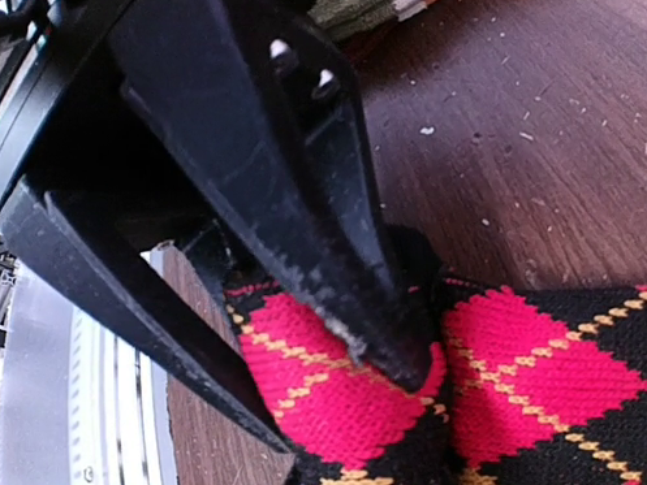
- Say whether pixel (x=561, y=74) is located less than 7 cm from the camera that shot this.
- no
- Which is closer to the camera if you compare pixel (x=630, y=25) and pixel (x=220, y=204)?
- pixel (x=220, y=204)
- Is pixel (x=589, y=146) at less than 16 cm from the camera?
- yes
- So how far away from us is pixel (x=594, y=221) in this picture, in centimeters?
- 8.9 cm
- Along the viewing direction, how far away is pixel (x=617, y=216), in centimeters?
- 8.5 cm
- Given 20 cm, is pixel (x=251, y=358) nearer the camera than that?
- yes
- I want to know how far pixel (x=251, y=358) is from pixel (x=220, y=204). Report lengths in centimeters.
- 2.8 cm
